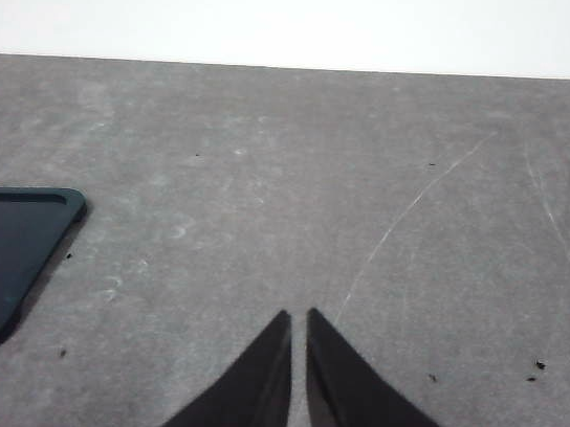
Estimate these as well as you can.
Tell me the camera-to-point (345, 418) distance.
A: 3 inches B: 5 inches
A

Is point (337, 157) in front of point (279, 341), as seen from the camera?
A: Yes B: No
B

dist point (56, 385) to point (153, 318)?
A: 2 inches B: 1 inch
A

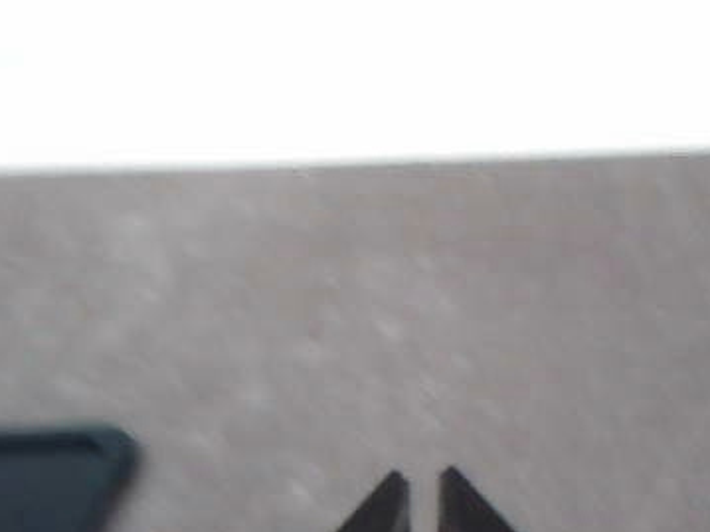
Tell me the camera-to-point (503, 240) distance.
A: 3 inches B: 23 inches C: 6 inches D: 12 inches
B

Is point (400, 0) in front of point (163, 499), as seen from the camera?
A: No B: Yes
A

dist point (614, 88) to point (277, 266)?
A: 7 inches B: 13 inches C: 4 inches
B

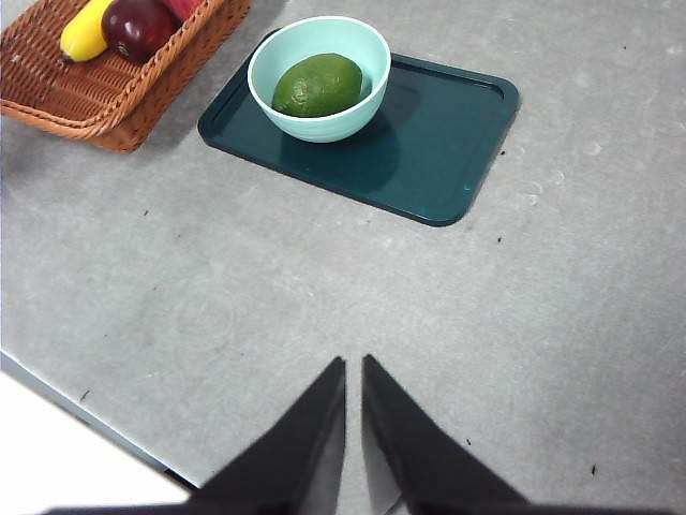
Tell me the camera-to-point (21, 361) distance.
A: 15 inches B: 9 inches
A

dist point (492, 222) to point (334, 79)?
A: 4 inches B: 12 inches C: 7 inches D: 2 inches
C

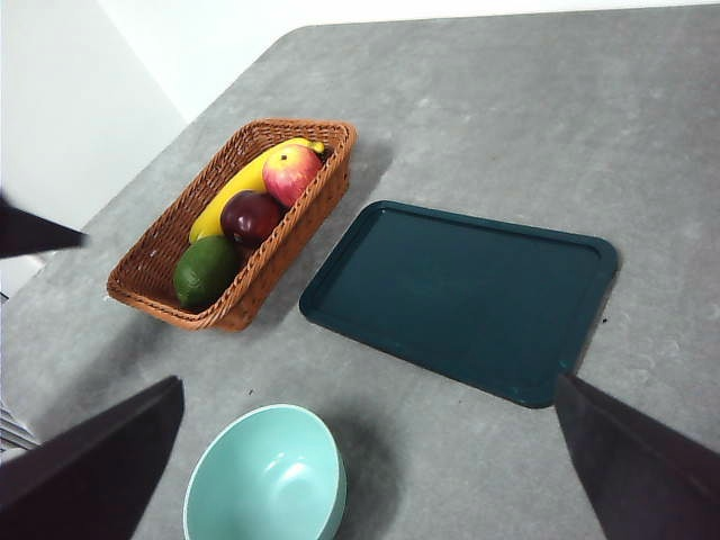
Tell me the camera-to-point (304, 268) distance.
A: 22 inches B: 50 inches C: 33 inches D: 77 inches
A

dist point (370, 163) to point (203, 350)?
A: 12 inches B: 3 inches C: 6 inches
A

